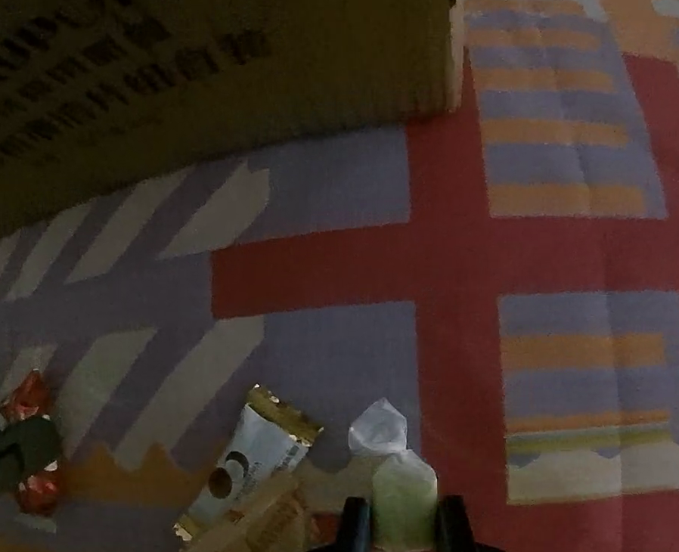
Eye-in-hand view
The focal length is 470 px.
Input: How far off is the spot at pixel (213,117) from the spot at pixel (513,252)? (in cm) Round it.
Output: 10 cm
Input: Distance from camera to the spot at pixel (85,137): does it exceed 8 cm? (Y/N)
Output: Y
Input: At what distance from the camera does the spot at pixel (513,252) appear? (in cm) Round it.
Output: 13 cm
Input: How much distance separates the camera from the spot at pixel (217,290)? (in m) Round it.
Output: 0.15 m
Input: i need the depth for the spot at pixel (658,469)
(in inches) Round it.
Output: 4 in
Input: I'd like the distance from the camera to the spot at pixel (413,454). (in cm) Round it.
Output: 11 cm
